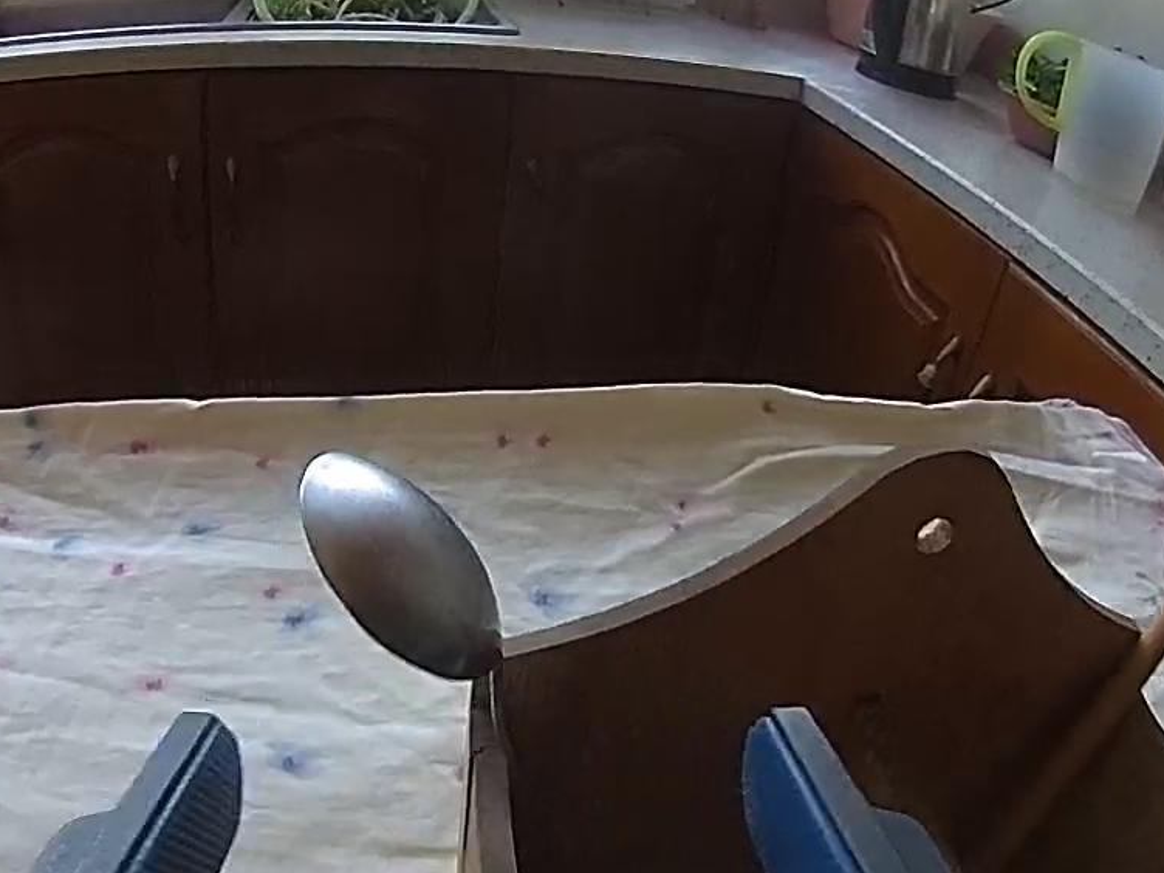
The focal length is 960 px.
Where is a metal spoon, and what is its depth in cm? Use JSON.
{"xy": [404, 570], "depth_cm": 11.7}
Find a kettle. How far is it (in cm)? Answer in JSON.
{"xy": [912, 45], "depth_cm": 108.4}
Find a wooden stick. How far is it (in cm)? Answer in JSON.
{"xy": [1092, 731], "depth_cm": 16.5}
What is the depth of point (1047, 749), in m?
0.170
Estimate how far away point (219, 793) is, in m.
0.103
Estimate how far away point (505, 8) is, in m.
1.220
